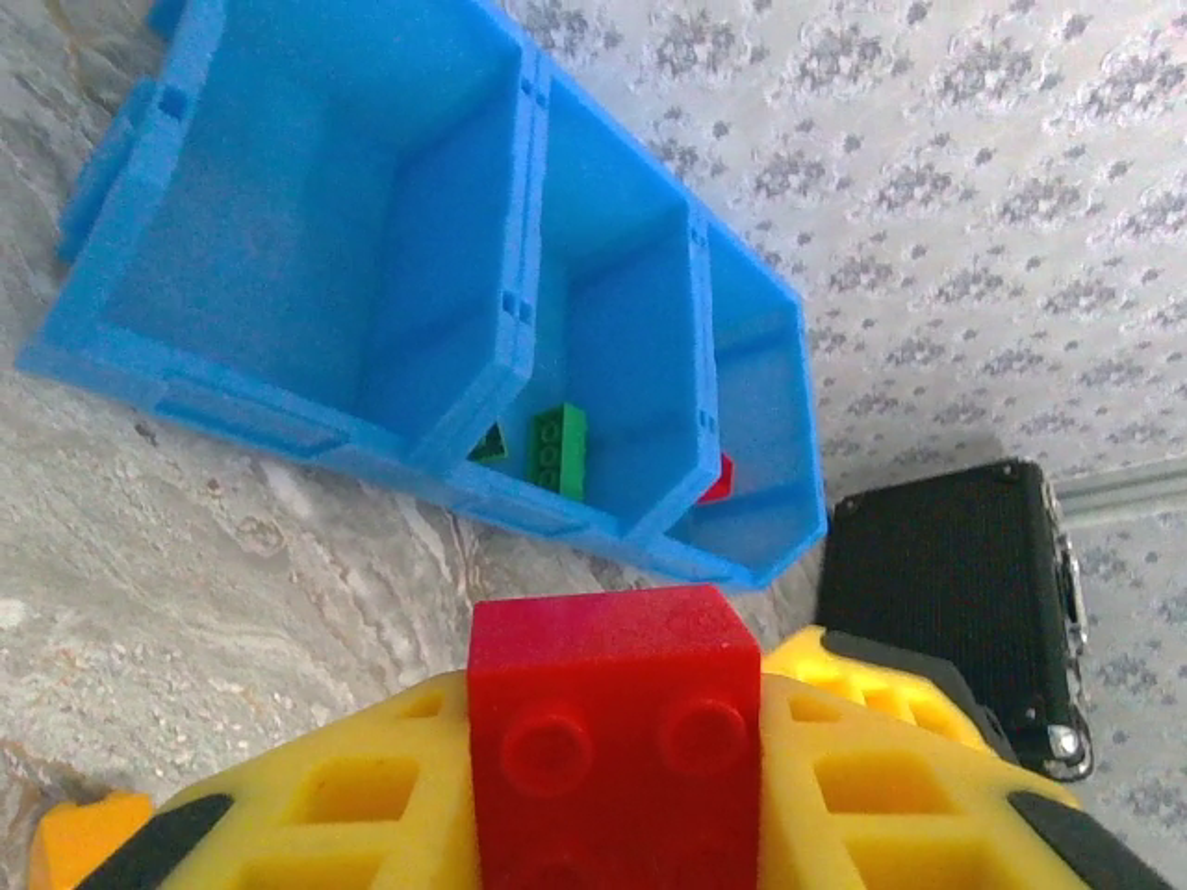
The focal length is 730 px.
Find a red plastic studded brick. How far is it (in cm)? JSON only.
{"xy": [616, 759], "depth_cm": 7.6}
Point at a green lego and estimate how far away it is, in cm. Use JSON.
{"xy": [559, 431], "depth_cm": 45.2}
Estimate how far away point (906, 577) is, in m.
0.679
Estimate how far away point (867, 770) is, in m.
0.069
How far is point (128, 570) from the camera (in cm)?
28.3
